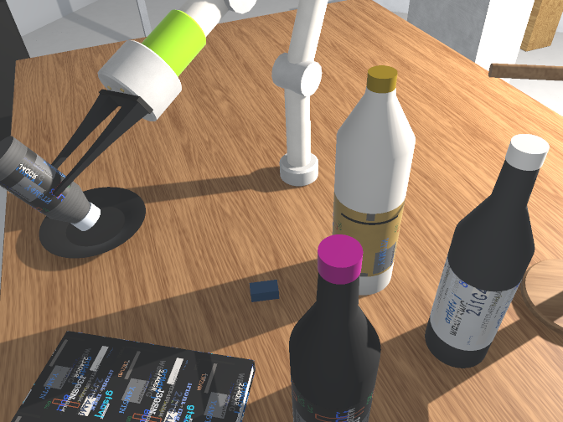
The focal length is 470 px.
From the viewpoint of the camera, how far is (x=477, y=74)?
3.656 feet

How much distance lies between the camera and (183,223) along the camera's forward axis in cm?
77.5

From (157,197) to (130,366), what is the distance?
13.42 inches

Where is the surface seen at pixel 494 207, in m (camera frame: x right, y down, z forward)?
(0.196, -0.003, 0.429)

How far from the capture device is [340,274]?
30.4 centimetres

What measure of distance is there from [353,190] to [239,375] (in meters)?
0.253

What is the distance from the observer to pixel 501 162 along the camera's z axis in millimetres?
860

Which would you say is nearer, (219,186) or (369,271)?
(369,271)

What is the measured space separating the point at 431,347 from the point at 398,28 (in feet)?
3.390

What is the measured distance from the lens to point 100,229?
0.769 m

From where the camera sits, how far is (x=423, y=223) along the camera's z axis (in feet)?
2.466

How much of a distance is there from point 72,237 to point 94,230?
0.034m

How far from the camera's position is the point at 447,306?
515 millimetres

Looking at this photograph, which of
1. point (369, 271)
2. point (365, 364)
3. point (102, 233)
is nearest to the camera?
point (365, 364)

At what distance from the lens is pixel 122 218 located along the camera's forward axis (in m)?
0.786

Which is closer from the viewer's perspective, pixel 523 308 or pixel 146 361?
pixel 146 361

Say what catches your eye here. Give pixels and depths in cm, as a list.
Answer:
- plate (106, 231): 76.4 cm
- bottle (334, 342): 34.7 cm

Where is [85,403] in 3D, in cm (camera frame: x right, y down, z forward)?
(-22.0, 21.7, 53.1)
